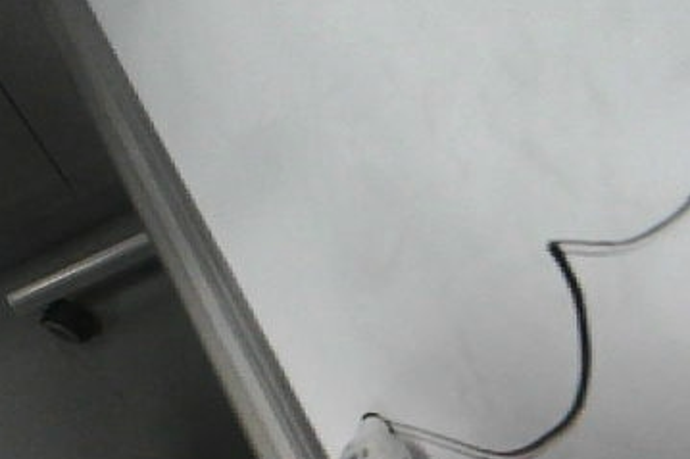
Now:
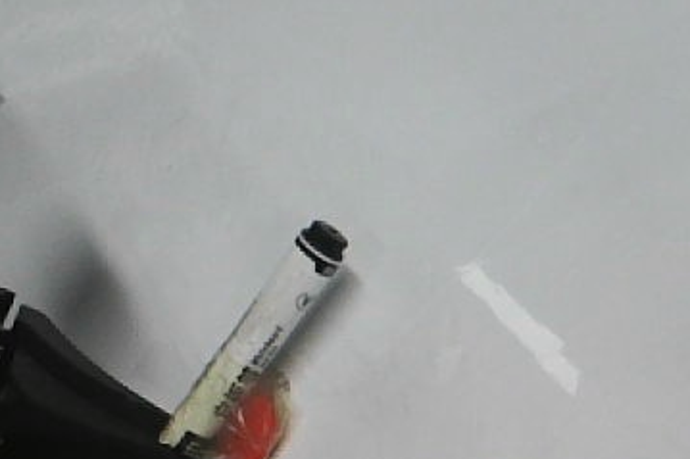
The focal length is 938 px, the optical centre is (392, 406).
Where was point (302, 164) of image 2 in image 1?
out of view
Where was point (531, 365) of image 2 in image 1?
out of view
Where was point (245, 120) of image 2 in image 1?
out of view
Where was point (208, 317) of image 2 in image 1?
out of view
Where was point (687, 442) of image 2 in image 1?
out of view
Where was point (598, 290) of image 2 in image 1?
out of view
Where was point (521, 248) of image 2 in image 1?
out of view
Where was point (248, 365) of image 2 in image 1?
out of view
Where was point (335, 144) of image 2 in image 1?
out of view
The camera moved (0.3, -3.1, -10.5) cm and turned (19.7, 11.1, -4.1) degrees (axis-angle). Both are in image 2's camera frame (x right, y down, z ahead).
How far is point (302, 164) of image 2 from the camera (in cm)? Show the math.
In image 1: out of view, so can't triangulate
Depth ≈ 33.8 cm
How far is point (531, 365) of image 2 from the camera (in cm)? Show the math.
In image 1: out of view, so can't triangulate
Depth ≈ 26.7 cm
